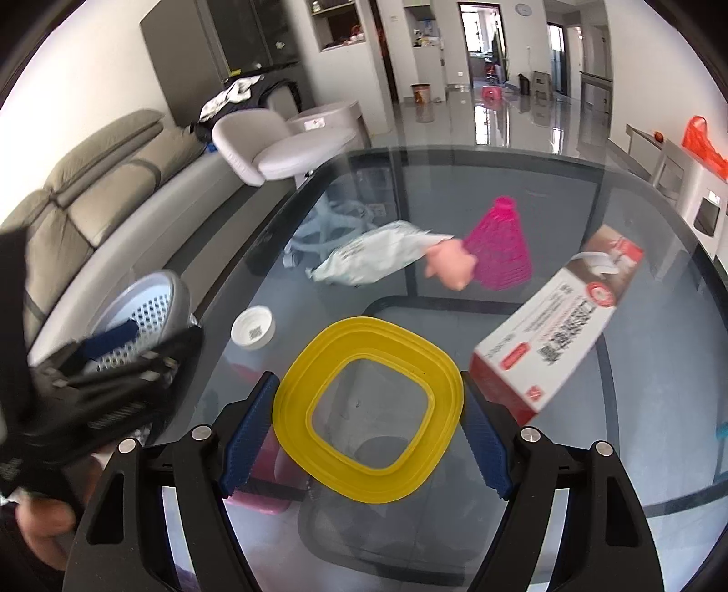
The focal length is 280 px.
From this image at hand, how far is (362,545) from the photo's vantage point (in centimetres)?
12.2

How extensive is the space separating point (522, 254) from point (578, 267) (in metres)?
0.048

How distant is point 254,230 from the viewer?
1.027m

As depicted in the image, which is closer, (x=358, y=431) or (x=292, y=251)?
(x=358, y=431)

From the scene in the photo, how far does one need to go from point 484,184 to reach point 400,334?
34.4 centimetres

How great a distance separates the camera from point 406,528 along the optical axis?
124mm

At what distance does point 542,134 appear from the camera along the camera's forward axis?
183.0 centimetres

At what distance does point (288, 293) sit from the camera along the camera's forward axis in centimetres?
26.9

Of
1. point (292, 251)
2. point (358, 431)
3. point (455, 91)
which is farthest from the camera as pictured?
point (455, 91)

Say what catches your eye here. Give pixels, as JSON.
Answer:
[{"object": "glass bench", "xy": [644, 410]}]

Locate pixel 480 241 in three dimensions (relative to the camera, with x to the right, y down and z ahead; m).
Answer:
(0.089, -0.054, 0.198)

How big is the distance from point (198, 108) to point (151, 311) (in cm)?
160.5

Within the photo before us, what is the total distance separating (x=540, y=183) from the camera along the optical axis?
0.339 metres

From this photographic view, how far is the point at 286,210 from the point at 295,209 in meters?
0.012

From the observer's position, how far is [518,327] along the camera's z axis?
0.472 feet

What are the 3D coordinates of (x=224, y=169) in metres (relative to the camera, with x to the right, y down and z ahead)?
(-0.451, -0.454, 0.732)

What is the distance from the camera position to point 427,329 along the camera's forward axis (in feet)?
0.686

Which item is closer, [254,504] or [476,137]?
[254,504]
